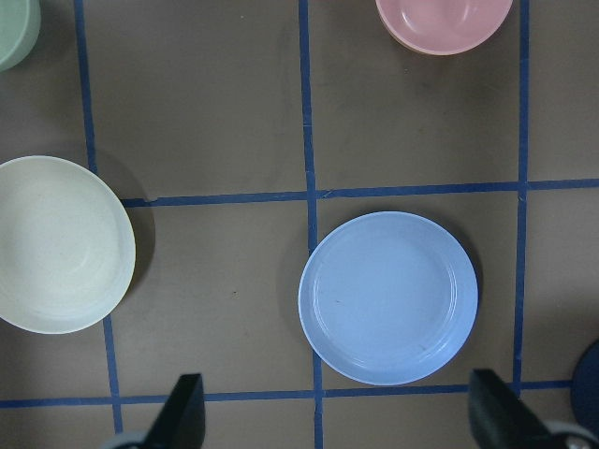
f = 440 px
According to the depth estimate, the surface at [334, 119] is 47.7 centimetres from the camera.
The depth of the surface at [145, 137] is 48.0 centimetres.
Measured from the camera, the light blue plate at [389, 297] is 49.9 centimetres away.
